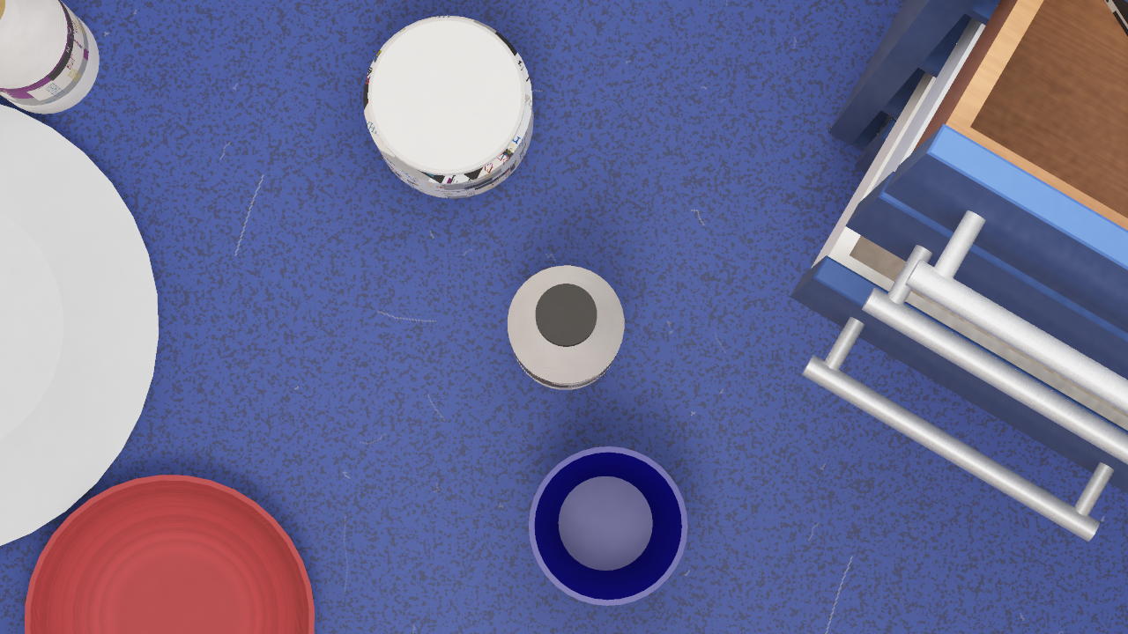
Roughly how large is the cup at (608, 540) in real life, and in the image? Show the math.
Physical size ~ 8.3 cm
Endpoints: (608, 446), (608, 605)
Size in pixels = 605 - 446 = 159 px
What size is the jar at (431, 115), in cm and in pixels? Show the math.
Physical size ~ 8.9 cm
Endpoints: (375, 144), (525, 69)
Size in pixels = sqrt((525 - 375)**2 + (144 - 69)**2) = 168 px
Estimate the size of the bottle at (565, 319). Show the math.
Physical size ~ 6.5 cm
Endpoints: (565, 266), (565, 389)
Size in pixels = 389 - 266 = 123 px
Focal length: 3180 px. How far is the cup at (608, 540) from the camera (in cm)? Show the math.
Distance = focal length * physical size / size in pixels = 3180 * 8.3 / 159 = 166.0 cm
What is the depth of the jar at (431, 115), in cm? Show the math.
Distance = focal length * physical size / size in pixels = 3180 * 8.9 / 168 = 168.5 cm
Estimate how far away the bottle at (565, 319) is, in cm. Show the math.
Distance = focal length * physical size / size in pixels = 3180 * 6.5 / 123 = 168.0 cm
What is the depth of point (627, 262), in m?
1.770
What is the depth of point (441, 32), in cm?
166.1
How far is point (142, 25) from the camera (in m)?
1.776
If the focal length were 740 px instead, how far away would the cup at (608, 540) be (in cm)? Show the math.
Distance = focal length * physical size / size in pixels = 740 * 8.3 / 159 = 38.6 cm
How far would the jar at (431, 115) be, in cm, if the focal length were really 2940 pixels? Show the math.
Distance = focal length * physical size / size in pixels = 2940 * 8.9 / 168 = 155.8 cm
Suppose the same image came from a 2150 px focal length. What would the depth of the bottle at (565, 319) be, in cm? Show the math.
Distance = focal length * physical size / size in pixels = 2150 * 6.5 / 123 = 113.6 cm
